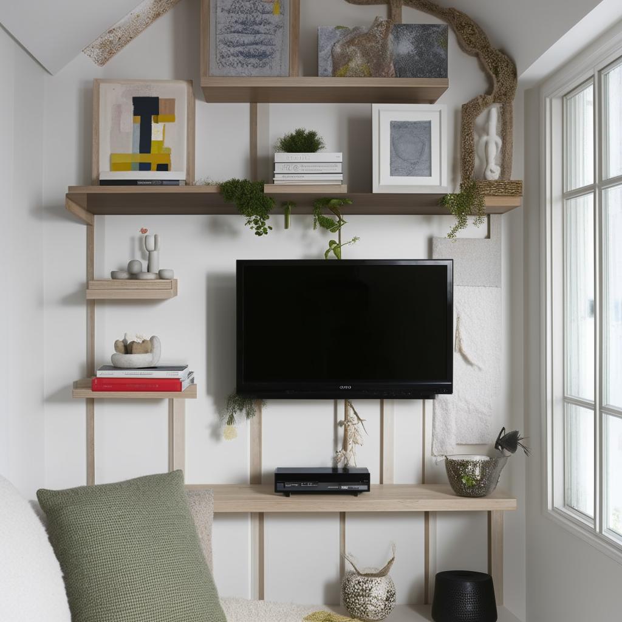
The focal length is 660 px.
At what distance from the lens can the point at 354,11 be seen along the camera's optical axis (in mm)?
3023

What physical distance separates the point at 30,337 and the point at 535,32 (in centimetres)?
243

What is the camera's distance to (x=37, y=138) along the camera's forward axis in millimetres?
2881

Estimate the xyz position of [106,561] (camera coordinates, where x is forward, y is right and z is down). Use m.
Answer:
(1.60, -0.49, 0.60)

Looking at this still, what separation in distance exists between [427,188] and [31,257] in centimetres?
171

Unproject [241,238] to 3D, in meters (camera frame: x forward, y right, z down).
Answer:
(3.02, -0.32, -0.33)

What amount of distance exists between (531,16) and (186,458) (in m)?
2.37

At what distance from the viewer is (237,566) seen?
2971 mm

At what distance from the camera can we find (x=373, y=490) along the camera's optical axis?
9.60ft

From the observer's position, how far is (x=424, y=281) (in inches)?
114

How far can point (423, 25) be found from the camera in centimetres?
294

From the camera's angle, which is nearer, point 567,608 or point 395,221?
point 567,608

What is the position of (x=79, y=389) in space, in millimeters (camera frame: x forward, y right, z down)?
(2793, -976, 329)

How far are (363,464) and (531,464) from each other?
743 millimetres

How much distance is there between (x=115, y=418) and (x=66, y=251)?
78 centimetres

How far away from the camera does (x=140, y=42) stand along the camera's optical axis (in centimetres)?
300

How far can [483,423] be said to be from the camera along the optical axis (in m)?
3.04

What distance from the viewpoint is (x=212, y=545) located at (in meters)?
3.03

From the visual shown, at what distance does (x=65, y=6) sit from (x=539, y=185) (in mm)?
2063
